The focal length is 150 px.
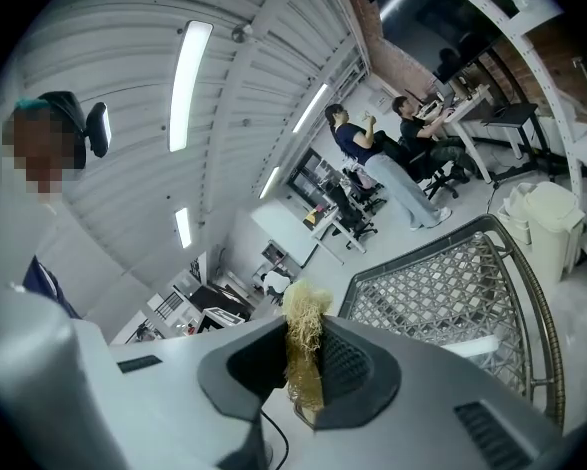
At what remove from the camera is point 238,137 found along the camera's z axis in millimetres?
2181

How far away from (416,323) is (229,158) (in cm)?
298.7

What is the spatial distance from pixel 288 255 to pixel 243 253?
1.48 metres

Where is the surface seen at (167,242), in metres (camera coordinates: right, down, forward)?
(-2.378, 0.133, 2.413)

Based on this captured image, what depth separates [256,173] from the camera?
3503 mm

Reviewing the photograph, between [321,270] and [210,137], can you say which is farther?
[321,270]

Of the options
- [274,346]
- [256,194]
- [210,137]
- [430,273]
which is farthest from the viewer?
[256,194]

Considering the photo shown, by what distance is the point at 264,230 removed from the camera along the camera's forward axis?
398.3 centimetres

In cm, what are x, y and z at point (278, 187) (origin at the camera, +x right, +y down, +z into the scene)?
(-47.7, -149.0, 462.7)

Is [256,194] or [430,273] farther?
[256,194]

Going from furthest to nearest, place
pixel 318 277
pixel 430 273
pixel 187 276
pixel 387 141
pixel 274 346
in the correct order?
1. pixel 187 276
2. pixel 318 277
3. pixel 387 141
4. pixel 430 273
5. pixel 274 346

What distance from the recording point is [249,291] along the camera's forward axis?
499.6 centimetres

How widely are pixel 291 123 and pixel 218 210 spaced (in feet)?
8.17

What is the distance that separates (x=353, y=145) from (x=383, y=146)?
0.55 m

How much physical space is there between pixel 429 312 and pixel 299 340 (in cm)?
39.2

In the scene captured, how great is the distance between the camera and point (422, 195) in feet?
3.76

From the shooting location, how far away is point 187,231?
2264mm

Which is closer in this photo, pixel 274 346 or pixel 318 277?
pixel 274 346

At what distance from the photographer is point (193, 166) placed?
188.7 centimetres

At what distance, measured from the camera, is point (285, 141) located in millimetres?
3105

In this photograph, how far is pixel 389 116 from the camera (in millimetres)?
2811

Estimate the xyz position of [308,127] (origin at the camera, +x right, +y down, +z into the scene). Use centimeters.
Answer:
(34.6, -270.0, 332.2)

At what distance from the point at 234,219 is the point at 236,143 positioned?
7.611 feet
